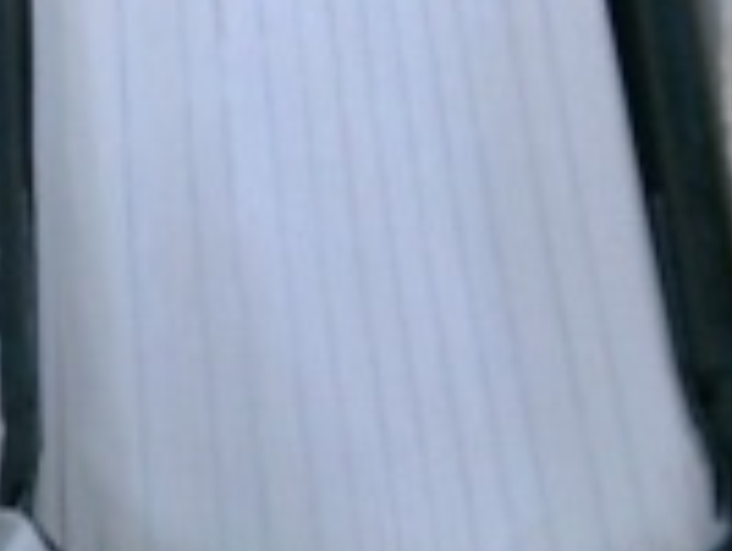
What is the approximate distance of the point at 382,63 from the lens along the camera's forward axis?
0.286ft

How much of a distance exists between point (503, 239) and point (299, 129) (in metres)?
0.016

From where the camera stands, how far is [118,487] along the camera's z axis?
0.239ft

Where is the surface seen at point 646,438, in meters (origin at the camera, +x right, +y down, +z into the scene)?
(0.018, 0.011, 0.079)

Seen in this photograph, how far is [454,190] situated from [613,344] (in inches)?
0.58

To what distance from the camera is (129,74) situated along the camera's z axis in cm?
8.3

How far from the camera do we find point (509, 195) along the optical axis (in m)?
0.085

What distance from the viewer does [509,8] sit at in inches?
3.55

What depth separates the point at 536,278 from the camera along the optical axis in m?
0.082

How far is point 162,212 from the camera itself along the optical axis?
0.080m

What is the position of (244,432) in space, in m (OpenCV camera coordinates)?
(-0.008, 0.010, 0.076)

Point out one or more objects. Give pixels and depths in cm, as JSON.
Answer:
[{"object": "book", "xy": [354, 162], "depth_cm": 8.4}]

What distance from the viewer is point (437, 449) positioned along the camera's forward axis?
77mm

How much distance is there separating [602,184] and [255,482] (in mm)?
32
